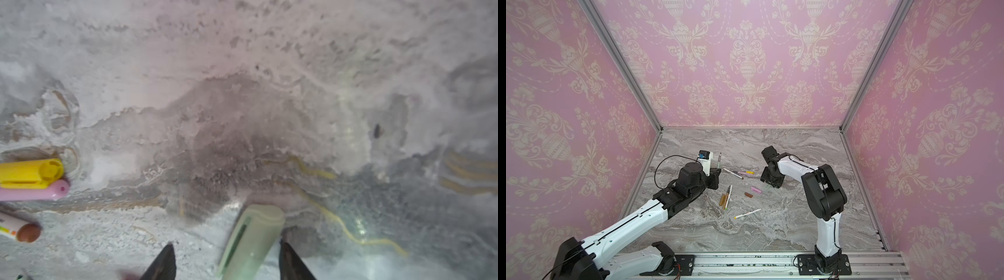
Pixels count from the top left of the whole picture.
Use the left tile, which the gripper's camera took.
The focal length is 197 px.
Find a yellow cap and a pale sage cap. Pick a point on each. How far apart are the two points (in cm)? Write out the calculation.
Yellow cap: pixel (24, 171), depth ~ 10.4 cm
Pale sage cap: pixel (250, 251), depth ~ 9.1 cm
Offset across the image ~ 12.2 cm
Depth offset = 10.4 - 9.1 = 1.3 cm
Distance = sqrt(offset across the image**2 + depth offset**2) = sqrt(12.2**2 + 1.3**2) = 12.3 cm
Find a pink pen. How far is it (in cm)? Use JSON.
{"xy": [10, 190], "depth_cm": 11.5}
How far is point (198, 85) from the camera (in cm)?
7.8
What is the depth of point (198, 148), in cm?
8.8
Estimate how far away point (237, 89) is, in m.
0.075
